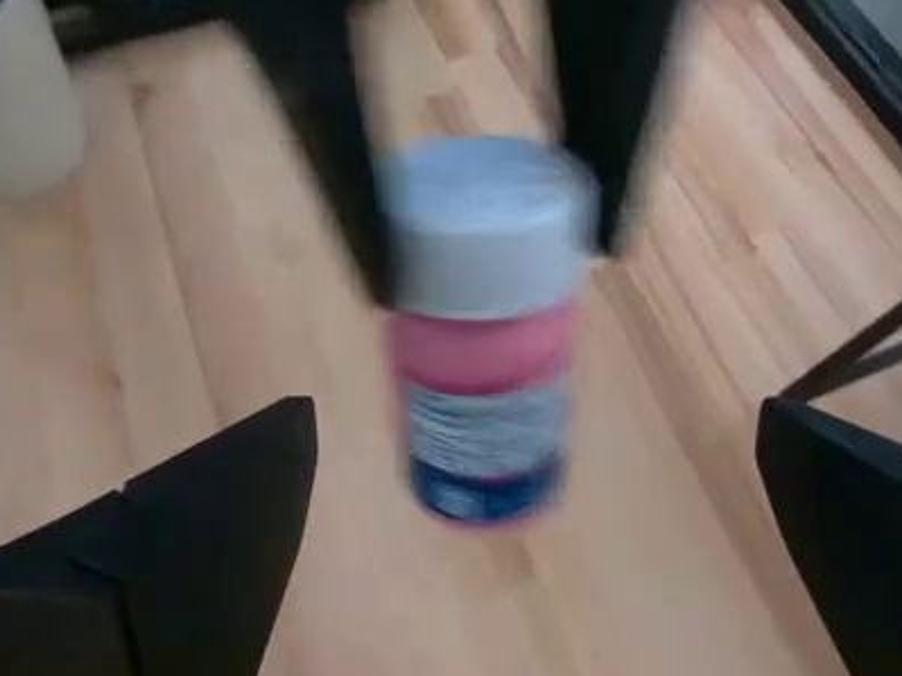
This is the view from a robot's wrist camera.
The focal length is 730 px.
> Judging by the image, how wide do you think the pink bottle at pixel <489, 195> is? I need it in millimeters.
33
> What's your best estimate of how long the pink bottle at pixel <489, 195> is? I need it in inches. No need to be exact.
3
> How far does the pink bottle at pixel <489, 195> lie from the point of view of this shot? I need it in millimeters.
121
